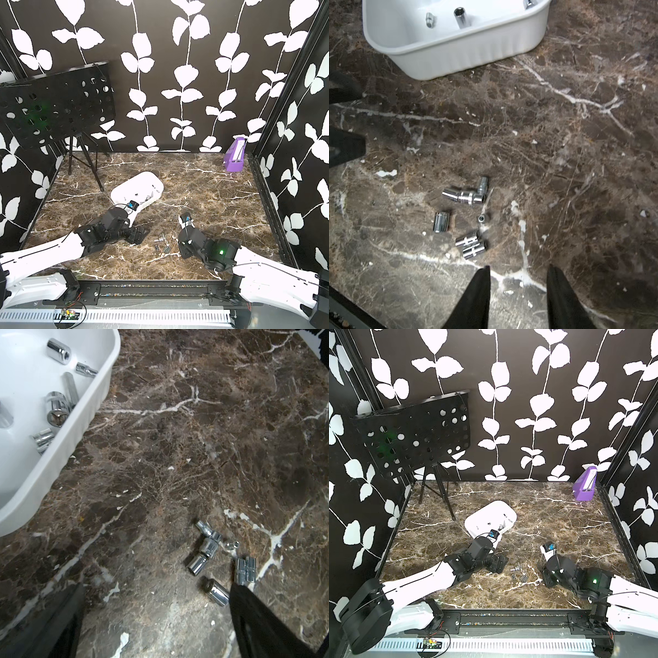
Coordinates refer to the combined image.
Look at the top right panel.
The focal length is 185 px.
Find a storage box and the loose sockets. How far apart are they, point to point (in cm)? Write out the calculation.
Storage box: pixel (454, 56), depth ≈ 24.1 cm
Loose sockets: pixel (467, 198), depth ≈ 21.9 cm
Gap in the image plane ≈ 17.1 cm
Depth gap = 24.1 − 21.9 = 2.2 cm
Total distance = √(gap in the image plane² + depth gap²) = √(17.1² + 2.2²) = 17.2 cm
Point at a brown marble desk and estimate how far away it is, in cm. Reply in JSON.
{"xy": [626, 170], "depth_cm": 22.4}
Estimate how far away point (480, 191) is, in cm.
22.4
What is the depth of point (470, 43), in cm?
22.7
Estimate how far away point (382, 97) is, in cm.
28.2
